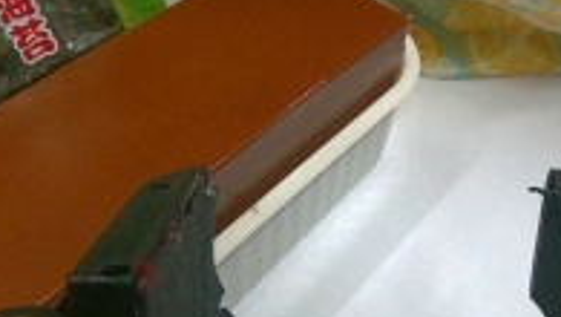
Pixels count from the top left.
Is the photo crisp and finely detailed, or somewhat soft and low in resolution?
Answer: Somewhat soft and low-resolution
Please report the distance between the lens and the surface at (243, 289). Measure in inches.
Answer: 6.7 inches
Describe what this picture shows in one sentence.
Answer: A brown box sits in a pale ribbed container on a white surface, with dark gripper jaws in the foreground and printed packages behind.
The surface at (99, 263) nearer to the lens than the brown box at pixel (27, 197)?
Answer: yes
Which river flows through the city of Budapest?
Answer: The Danube
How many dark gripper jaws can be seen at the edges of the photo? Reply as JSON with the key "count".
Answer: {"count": 2}
